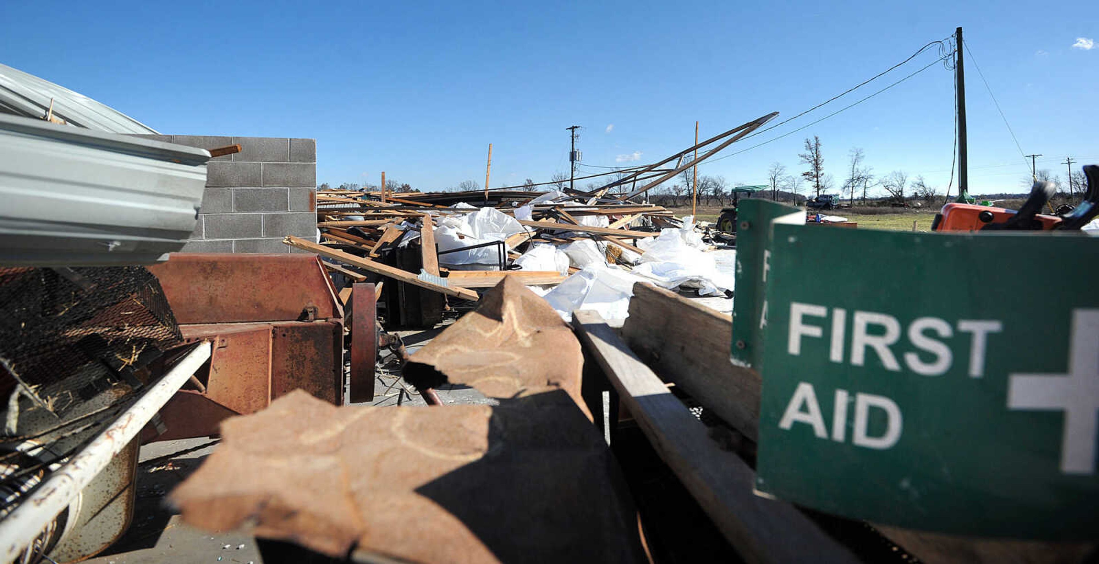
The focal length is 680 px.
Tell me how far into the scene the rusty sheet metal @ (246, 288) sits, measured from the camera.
9.3 feet.
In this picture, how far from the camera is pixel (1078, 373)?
4.7 feet.
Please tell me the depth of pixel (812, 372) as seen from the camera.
5.0 feet.
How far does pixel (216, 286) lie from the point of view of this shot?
9.3 feet.
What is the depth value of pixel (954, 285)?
4.8 feet.
